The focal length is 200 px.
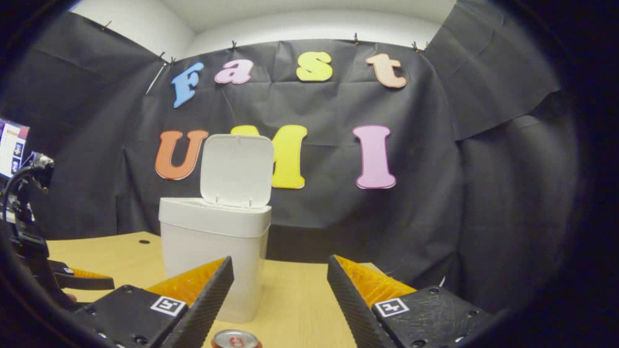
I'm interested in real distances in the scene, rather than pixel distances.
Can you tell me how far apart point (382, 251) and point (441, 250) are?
0.293 m

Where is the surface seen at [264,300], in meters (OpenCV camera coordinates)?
(-0.105, 0.379, 0.405)

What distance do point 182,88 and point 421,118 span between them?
136.1cm

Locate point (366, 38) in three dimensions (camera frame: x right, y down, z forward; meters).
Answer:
(0.400, -0.956, 0.919)

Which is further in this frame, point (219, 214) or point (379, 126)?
point (379, 126)

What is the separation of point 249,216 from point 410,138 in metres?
0.749

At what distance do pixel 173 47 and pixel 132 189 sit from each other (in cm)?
152.5

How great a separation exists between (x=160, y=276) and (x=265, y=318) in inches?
13.56

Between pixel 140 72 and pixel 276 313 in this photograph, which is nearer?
pixel 276 313

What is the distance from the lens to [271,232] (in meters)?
0.747

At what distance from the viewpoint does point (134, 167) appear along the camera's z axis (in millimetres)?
807

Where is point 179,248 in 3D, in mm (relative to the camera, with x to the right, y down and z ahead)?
(-212, 143, 253)

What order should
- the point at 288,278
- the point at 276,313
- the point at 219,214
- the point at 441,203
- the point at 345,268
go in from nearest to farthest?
the point at 345,268 < the point at 219,214 < the point at 276,313 < the point at 288,278 < the point at 441,203

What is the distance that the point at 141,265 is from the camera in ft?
1.281

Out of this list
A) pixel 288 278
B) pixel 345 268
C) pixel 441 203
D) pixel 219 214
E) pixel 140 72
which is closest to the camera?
pixel 345 268

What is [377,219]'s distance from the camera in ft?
2.419

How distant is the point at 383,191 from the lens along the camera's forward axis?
2.436 feet

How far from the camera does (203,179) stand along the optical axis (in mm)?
462

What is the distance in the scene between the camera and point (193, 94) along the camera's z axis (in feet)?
3.025

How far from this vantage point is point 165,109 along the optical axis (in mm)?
915

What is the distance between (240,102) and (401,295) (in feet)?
3.326

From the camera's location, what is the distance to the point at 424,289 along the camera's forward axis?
0.073m
